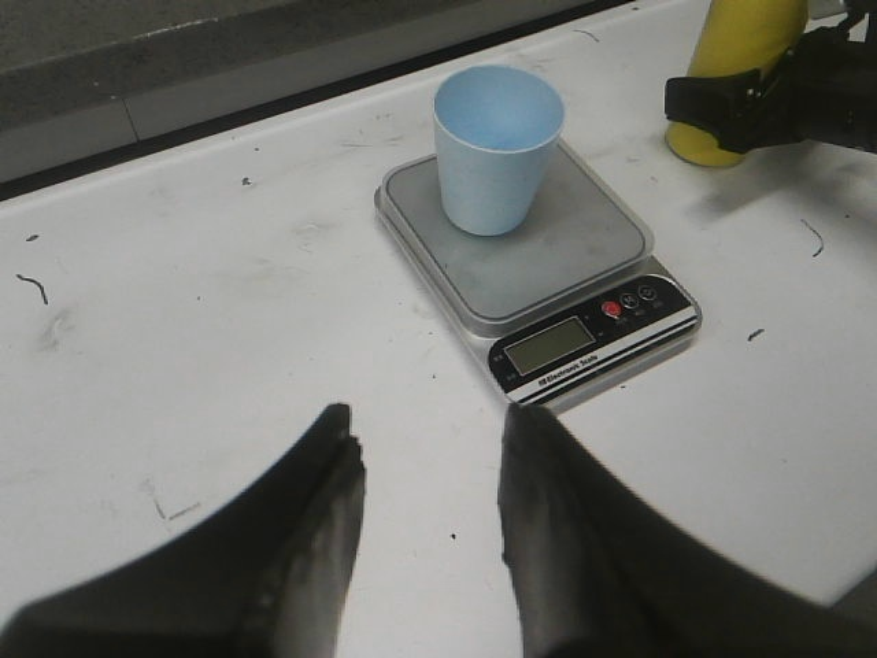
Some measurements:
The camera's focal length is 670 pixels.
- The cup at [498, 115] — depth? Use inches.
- roughly 16.6 inches
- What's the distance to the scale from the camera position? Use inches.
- roughly 16.6 inches
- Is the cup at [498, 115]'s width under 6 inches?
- yes
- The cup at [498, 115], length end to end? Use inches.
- roughly 3.9 inches
